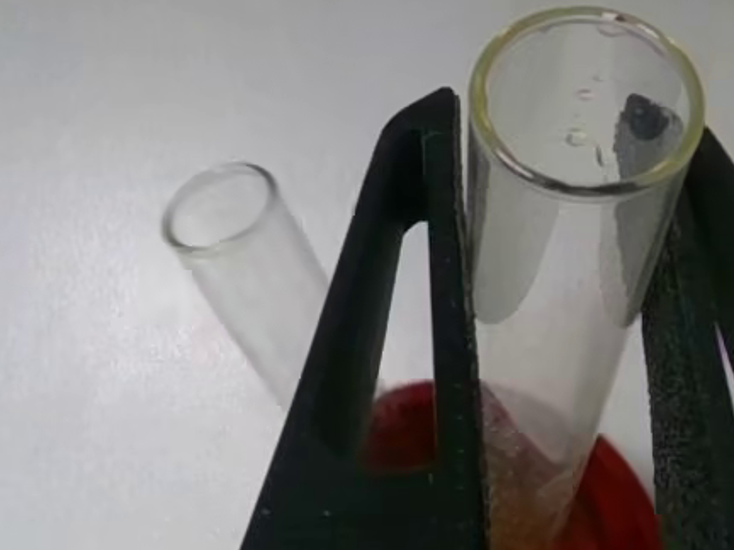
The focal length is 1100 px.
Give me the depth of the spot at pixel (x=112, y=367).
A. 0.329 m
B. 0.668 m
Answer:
A
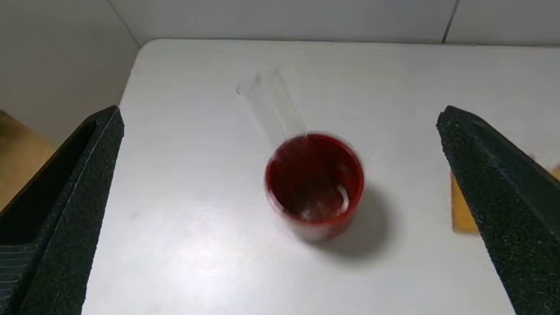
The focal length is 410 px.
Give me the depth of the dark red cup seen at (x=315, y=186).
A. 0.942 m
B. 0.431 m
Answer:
B
